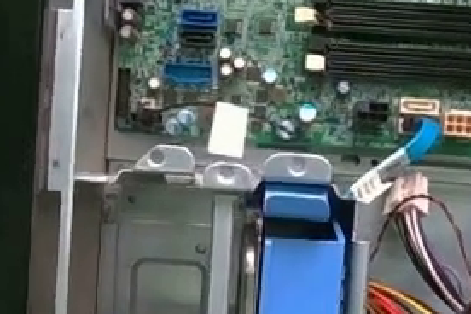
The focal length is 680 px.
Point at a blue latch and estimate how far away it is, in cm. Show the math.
Pixel: (304, 238)
Edges: (262, 260), (344, 264)
Size in pixels = √((344 − 262)² + (264 − 260)²) = 82 px
Actual size ≈ 2.1 cm
Depth = focal length × actual size ÷ size in pixels = 680 × 2.1 ÷ 82 = 17.4 cm
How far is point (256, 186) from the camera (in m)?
0.176
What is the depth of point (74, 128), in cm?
16.6
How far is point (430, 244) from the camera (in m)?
0.322
